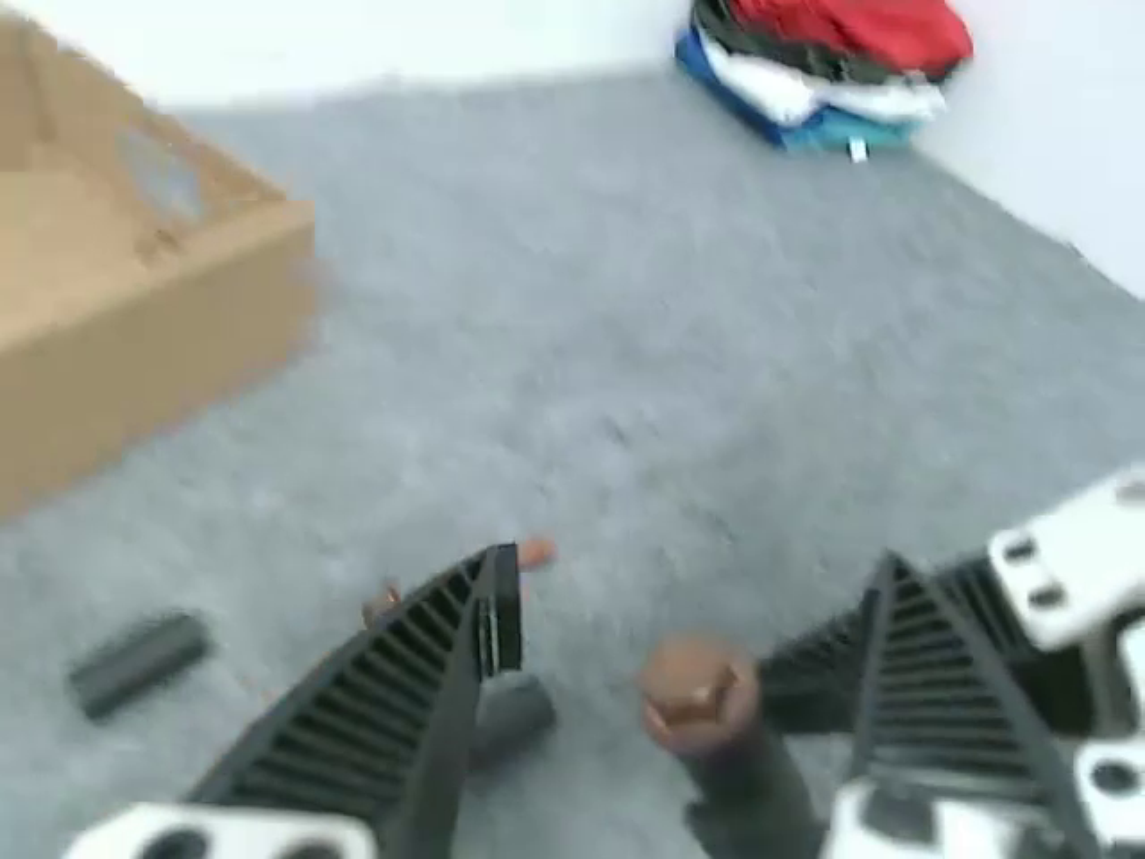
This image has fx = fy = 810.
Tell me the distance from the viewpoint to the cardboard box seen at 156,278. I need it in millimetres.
261 millimetres

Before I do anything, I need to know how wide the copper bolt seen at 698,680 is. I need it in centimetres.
1.9 centimetres

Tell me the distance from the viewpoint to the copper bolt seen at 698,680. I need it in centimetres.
13.2 centimetres

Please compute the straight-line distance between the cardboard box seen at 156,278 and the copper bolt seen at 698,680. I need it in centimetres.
22.0 centimetres

